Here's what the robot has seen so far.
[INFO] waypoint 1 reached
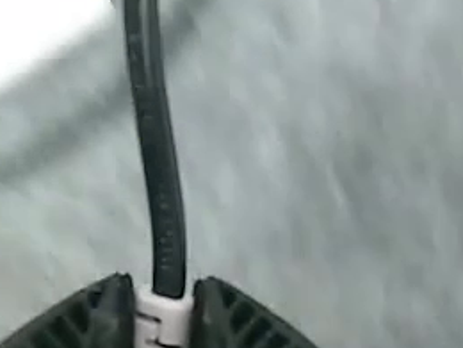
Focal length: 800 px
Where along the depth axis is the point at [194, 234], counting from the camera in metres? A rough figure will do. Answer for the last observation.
0.23

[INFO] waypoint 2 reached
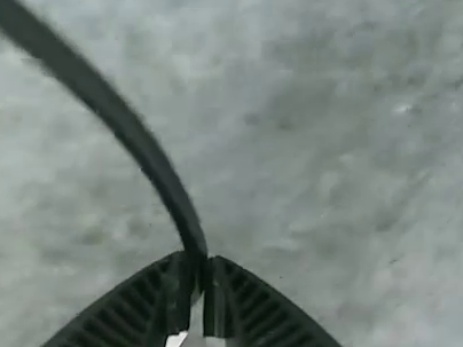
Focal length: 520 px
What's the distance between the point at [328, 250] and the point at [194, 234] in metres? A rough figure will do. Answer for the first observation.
0.04

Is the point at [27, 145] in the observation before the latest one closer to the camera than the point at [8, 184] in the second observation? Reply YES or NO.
NO

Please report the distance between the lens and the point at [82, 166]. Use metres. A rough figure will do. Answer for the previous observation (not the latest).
0.22

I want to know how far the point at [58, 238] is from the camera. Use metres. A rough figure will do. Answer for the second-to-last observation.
0.22

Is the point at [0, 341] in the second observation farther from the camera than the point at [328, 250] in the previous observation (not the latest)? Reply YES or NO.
NO

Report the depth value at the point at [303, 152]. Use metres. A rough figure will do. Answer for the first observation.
0.23

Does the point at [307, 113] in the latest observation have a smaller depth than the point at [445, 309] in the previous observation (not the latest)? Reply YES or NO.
YES

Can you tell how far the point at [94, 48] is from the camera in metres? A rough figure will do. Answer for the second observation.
0.16

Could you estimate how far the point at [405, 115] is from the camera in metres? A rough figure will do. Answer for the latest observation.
0.17

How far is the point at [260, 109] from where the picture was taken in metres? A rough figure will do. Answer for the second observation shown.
0.17

